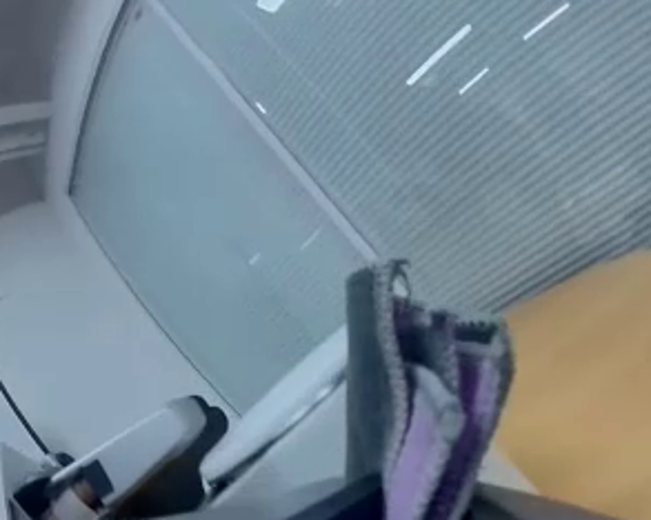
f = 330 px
Q: camera to pixel (594,47) distance pls
A: The camera sees pixel (594,47) at a depth of 48.0 centimeters.
Q: Depth to pixel (572,14), please.
A: Relative to the camera, pixel (572,14) sits at a depth of 48.3 centimeters.
Q: What distance is there between pixel (287,132) and pixel (549,12)?
A: The distance from pixel (287,132) to pixel (549,12) is 66.9 centimeters.
Q: From the camera, how far is pixel (618,212)?
A: The camera is separated from pixel (618,212) by 53.9 centimeters.
